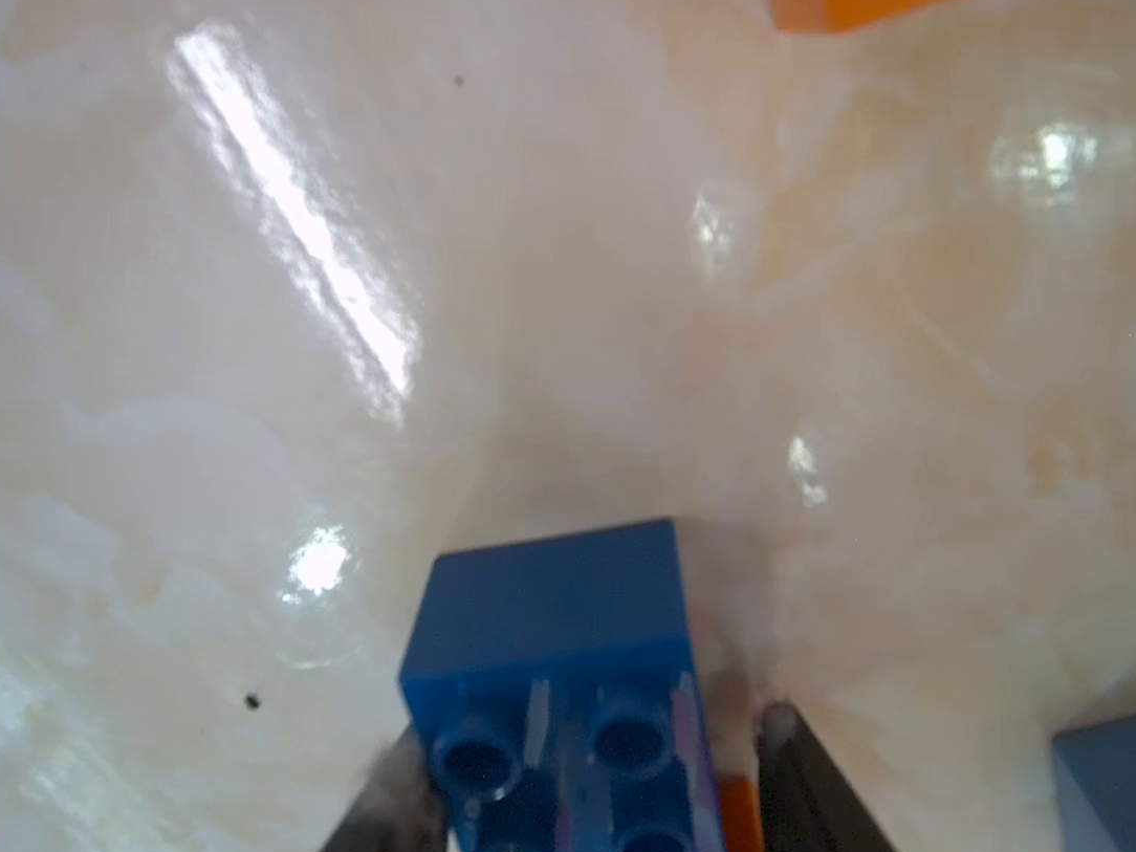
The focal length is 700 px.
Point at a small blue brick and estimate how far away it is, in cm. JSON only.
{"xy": [546, 678], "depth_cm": 7.5}
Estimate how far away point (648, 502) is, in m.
0.090
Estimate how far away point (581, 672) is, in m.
0.075
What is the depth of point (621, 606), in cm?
7.9
